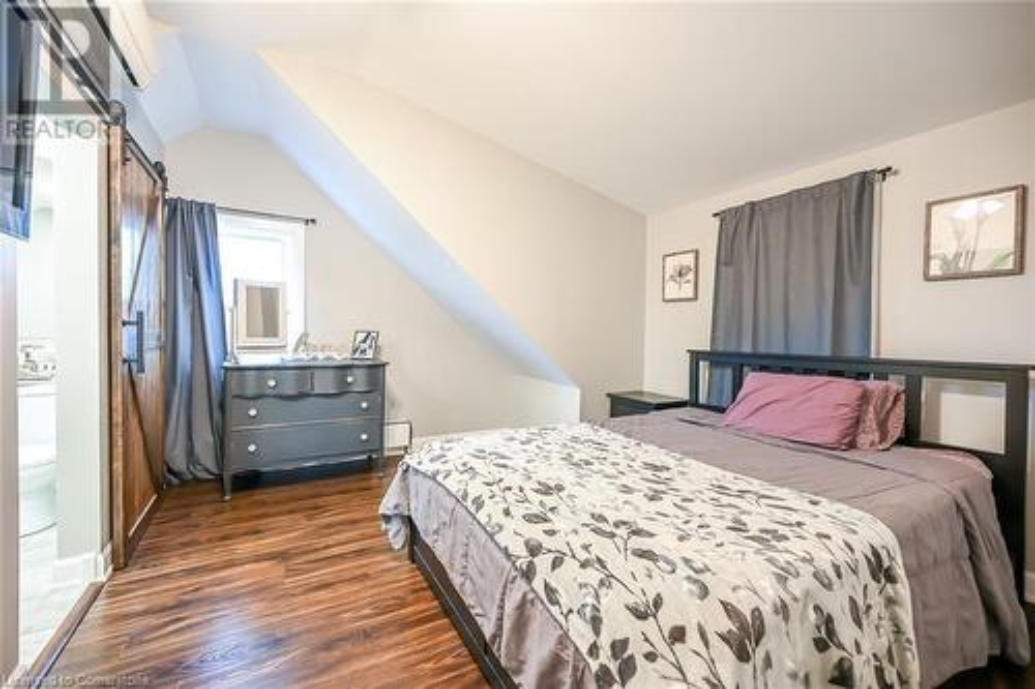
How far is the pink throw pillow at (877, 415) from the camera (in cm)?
212.5
